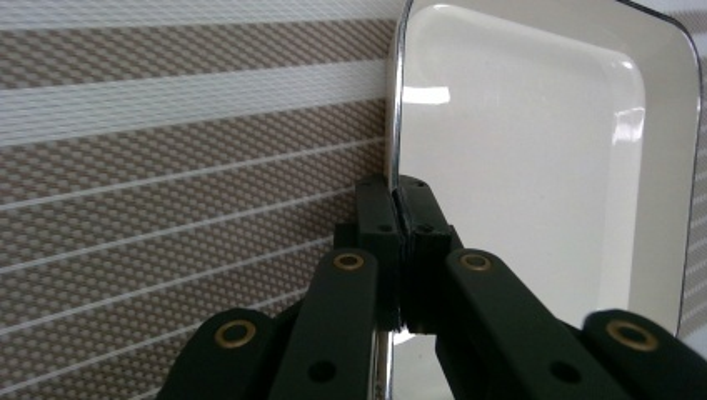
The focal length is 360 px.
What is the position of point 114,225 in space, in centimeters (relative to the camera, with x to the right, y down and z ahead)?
(-5.5, 0.6, 8.2)

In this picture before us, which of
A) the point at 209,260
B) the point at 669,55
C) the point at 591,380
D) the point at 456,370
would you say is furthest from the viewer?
the point at 669,55

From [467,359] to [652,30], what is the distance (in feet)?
0.503

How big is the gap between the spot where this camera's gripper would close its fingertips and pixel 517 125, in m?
0.054

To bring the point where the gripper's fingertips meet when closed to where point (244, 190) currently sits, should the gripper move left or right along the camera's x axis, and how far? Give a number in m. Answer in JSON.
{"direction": "left", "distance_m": 0.039}

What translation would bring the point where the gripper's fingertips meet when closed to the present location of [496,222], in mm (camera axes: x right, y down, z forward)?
(37, 1, 8)

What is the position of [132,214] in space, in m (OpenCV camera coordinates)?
(-0.051, 0.003, 0.084)

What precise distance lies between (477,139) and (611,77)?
3.15 inches

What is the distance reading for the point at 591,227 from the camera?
0.150 metres

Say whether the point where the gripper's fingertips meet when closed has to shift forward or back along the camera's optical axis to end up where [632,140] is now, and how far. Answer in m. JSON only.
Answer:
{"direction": "forward", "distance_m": 0.044}

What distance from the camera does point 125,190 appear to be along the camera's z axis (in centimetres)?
8.3

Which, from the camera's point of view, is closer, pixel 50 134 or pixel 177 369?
pixel 177 369

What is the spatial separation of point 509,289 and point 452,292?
1.0cm

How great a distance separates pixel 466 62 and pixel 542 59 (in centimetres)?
3.7

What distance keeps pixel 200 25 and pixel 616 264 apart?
0.617 ft

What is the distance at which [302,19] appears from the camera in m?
0.097

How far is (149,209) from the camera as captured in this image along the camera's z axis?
0.279ft

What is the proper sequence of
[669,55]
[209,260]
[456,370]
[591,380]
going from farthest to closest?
[669,55]
[209,260]
[456,370]
[591,380]

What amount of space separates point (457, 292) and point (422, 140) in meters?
0.047

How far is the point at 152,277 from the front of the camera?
0.086 meters

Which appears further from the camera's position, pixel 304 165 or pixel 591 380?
pixel 304 165

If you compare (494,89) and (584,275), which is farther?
(584,275)

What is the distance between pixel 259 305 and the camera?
0.321ft

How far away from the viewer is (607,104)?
5.70 inches

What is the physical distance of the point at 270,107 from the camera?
95 millimetres

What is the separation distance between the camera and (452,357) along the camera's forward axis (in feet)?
0.233

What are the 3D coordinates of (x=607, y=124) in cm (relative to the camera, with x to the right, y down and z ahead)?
(10.5, -3.1, 14.6)
